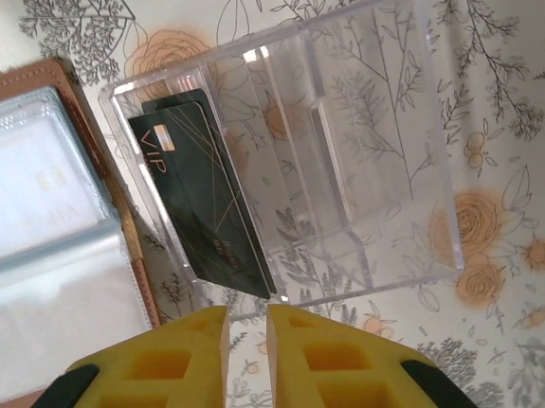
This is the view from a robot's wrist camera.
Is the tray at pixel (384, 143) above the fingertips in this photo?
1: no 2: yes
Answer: 2
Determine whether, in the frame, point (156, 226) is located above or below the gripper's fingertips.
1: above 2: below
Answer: 1
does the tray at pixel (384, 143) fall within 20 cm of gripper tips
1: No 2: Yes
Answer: 2
